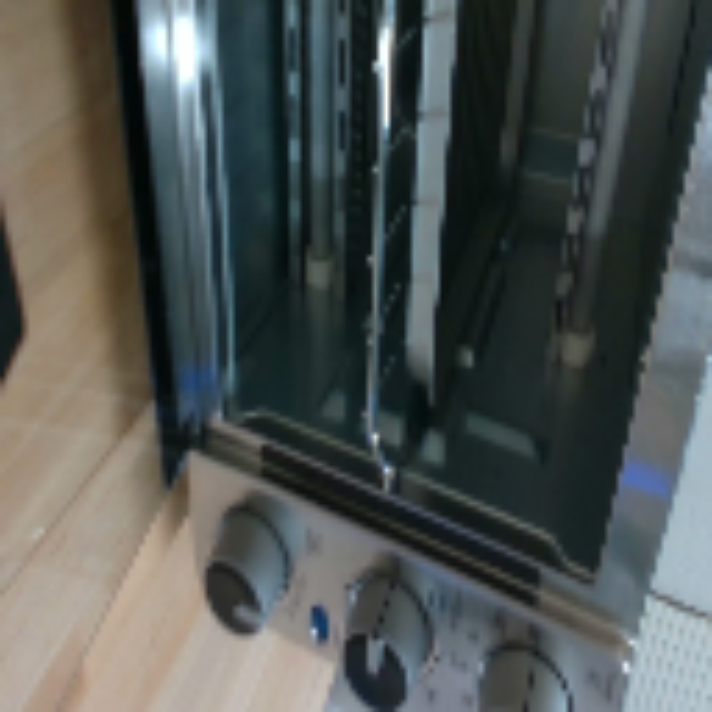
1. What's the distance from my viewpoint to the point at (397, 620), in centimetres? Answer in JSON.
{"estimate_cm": 27.8}
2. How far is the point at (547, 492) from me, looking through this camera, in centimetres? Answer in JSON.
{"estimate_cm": 28.5}
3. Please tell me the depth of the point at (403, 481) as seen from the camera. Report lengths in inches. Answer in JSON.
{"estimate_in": 11.3}
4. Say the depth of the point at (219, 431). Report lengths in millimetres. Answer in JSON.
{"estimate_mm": 308}
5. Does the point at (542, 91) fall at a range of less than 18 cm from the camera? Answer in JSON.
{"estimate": false}
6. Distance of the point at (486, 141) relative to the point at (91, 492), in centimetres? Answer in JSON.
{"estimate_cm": 24.1}
